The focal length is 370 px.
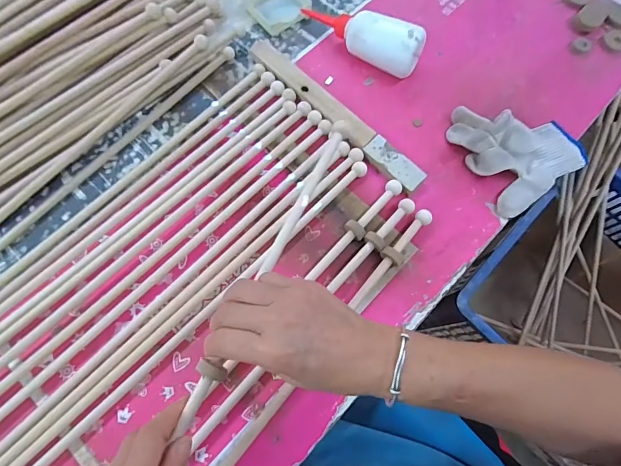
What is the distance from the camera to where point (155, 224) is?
443 millimetres

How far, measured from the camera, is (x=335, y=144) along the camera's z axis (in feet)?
1.21

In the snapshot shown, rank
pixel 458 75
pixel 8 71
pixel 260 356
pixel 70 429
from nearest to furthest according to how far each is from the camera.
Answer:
pixel 260 356, pixel 70 429, pixel 8 71, pixel 458 75

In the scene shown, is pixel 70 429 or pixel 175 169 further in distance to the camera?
pixel 175 169

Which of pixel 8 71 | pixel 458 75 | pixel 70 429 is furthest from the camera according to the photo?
pixel 458 75

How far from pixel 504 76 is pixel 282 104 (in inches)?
12.34

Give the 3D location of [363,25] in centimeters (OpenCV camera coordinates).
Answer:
(6.8, -26.6, 47.7)

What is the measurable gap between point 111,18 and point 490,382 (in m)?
0.59

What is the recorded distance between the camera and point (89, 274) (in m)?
0.42

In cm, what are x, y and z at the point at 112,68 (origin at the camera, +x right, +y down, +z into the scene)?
(-25.1, -20.8, 47.3)

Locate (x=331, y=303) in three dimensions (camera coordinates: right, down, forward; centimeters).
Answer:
(1.6, 5.5, 29.5)

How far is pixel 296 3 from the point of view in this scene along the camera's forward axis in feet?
1.81

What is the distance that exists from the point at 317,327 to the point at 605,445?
0.695 feet

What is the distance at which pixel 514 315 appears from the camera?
40.94 inches

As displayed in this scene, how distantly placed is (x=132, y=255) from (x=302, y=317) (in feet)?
0.84

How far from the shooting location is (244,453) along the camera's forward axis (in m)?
0.37

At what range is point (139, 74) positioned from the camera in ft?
1.58

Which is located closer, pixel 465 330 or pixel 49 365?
pixel 49 365

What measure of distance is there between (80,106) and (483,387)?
1.731 feet

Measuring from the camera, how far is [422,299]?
421mm

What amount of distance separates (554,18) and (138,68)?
1.947 feet

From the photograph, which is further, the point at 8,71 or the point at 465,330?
the point at 465,330

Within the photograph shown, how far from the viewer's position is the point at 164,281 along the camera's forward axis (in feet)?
1.39
